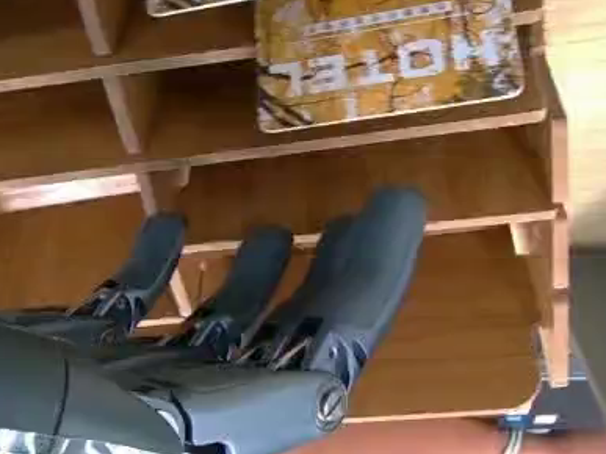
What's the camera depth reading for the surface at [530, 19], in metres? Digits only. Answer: 0.140
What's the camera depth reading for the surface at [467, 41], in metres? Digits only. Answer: 0.136
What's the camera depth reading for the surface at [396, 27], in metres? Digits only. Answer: 0.141
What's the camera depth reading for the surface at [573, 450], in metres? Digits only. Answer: 0.573
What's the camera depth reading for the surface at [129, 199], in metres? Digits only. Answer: 0.233
